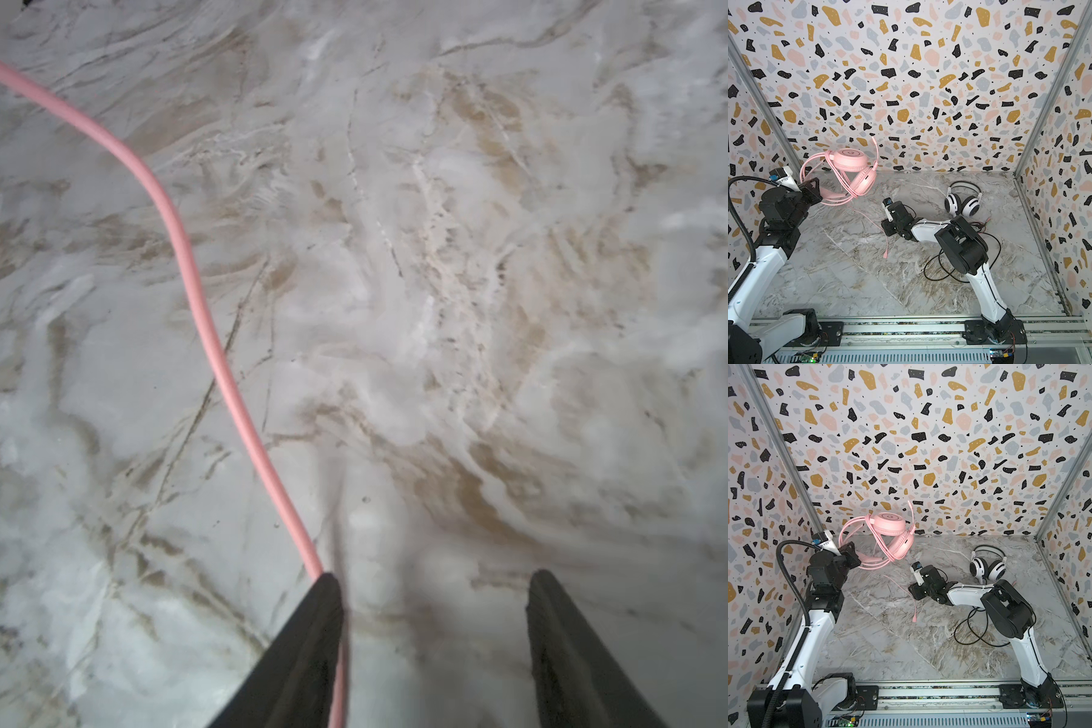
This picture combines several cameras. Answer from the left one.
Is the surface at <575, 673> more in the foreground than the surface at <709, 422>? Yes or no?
yes
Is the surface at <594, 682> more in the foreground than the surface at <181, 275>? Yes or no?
yes
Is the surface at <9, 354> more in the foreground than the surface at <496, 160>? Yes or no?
no
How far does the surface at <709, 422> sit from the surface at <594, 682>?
approx. 7.8 centimeters
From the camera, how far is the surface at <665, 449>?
approx. 10.0 centimeters
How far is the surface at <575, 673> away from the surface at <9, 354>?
approx. 23.7 centimeters
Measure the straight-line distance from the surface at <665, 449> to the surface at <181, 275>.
approx. 18.8 centimeters
